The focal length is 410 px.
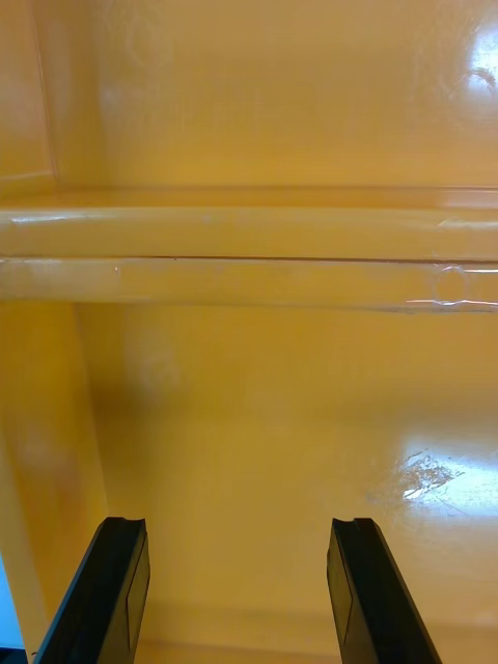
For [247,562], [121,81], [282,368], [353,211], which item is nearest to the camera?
[353,211]

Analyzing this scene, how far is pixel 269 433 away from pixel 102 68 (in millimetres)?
188

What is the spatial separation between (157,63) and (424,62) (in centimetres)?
10.7

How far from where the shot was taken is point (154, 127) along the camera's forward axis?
0.174 metres

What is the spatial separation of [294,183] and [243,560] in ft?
0.738

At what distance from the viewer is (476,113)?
163mm

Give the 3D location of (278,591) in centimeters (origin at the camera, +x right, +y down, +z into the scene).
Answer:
(2.5, 16.9, 26.4)

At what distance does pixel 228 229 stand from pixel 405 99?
0.337ft

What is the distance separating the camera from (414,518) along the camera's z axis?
0.235 metres

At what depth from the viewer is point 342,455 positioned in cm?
22.5

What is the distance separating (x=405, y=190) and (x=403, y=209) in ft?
0.207

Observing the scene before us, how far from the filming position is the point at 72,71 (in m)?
0.169

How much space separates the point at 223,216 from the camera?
0.399 feet

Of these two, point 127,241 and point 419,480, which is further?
point 419,480

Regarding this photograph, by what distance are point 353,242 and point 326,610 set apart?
25.6cm

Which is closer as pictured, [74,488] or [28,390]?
[28,390]

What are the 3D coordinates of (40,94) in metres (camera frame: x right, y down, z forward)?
(-0.085, -0.101, 0.172)

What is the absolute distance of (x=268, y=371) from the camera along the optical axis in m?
0.210

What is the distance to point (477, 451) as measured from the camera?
217 millimetres

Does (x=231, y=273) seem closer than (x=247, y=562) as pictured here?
Yes

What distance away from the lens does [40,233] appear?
0.127 m

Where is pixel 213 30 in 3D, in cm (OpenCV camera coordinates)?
(-1.1, -11.9, 16.0)

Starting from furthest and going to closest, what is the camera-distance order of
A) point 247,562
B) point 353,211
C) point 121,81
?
point 247,562 > point 121,81 > point 353,211
